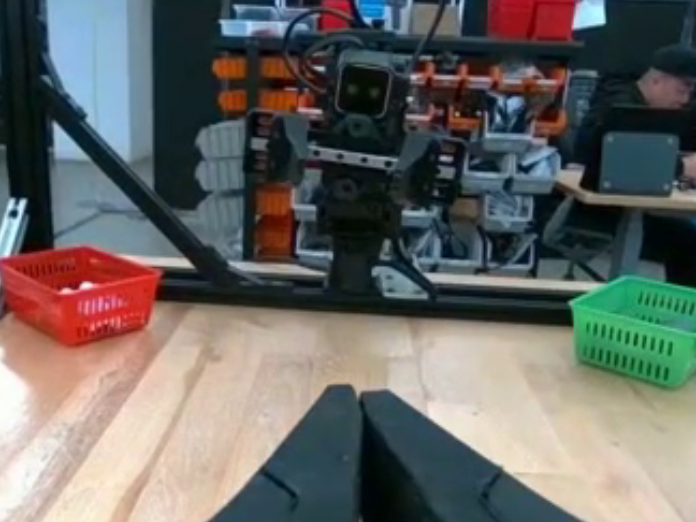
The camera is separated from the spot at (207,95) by 3.76m.
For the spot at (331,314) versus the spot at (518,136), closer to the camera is the spot at (331,314).
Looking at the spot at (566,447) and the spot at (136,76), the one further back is the spot at (136,76).
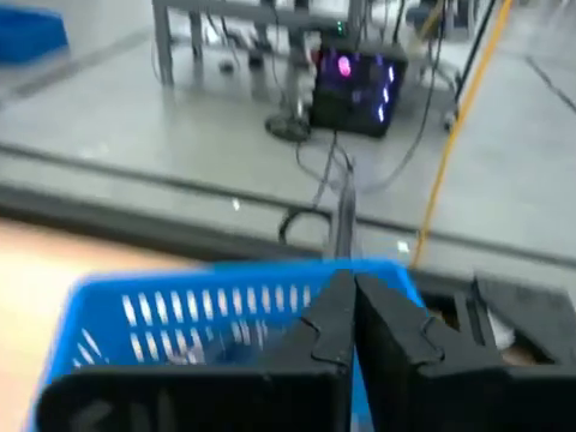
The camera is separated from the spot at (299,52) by 2.51m.
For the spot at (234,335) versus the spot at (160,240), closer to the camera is the spot at (234,335).
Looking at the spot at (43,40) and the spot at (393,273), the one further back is the spot at (43,40).
